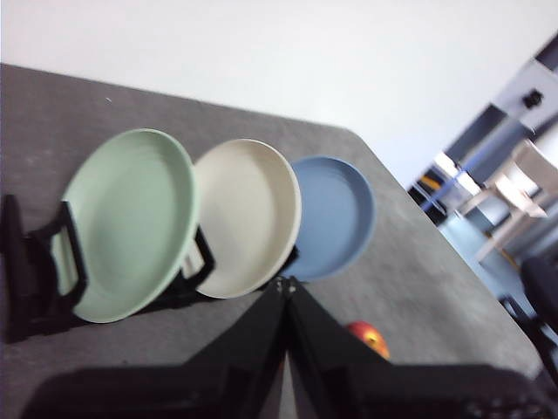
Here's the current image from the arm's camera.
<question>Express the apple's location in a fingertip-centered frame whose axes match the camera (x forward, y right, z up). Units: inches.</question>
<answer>(16.0, 4.1, -5.3)</answer>
